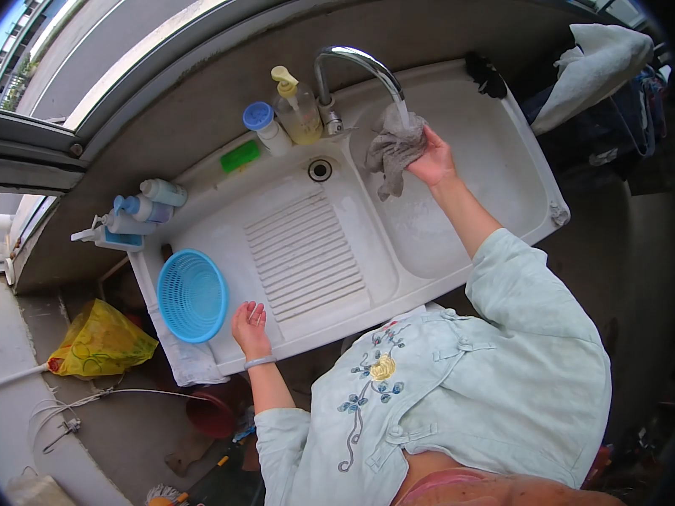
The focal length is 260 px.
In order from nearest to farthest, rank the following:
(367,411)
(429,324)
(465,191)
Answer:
(367,411)
(429,324)
(465,191)

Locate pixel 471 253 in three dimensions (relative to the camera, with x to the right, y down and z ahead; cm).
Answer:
(22.3, 0.0, 39.7)

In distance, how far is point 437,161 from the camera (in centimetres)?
44.6

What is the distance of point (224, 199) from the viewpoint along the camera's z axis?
65.9 centimetres

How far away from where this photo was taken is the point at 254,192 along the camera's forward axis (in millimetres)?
688

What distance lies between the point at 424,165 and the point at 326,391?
420 millimetres

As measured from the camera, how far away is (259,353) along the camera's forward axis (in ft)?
1.526

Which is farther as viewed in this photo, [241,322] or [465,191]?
[241,322]

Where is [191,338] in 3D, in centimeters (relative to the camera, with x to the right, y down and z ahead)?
(-41.3, 24.2, 63.0)

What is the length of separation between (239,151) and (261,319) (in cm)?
42.4

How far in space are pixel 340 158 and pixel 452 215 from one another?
1.245ft

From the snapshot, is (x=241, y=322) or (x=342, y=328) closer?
(x=241, y=322)

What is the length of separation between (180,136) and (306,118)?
0.283 metres

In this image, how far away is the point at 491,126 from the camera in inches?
26.40

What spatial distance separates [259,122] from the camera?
0.452 m

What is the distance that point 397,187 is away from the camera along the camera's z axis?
1.806 ft

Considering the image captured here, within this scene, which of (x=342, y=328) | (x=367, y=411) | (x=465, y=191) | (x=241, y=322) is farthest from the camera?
(x=342, y=328)

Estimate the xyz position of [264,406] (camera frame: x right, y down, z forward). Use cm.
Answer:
(-13.0, 28.0, 40.4)

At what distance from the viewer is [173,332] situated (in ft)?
2.028

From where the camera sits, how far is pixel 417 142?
1.466ft

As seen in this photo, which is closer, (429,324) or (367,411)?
(367,411)

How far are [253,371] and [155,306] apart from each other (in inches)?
17.37

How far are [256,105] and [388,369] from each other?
51.2 cm
